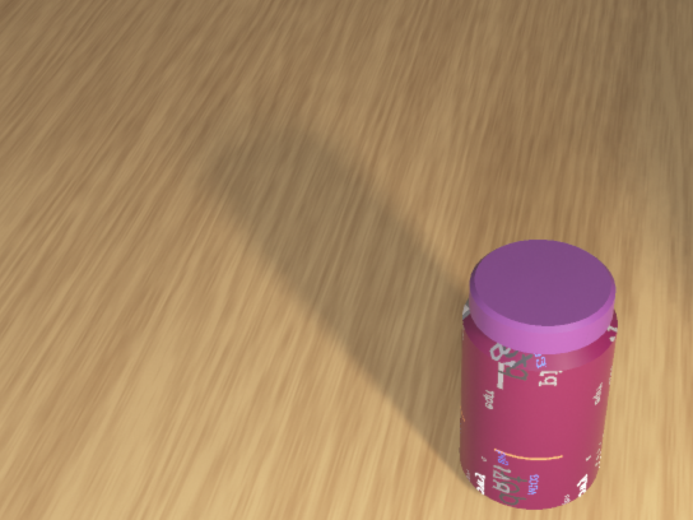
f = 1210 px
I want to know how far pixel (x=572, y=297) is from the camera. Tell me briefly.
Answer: 47.4 centimetres.
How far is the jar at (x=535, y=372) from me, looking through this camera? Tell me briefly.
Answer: About 47.1 centimetres.
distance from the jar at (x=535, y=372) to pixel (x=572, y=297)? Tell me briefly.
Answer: About 3.3 centimetres apart.
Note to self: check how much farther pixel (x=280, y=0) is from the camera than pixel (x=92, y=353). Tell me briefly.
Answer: By about 30.3 centimetres.
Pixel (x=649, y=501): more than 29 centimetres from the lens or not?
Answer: Yes
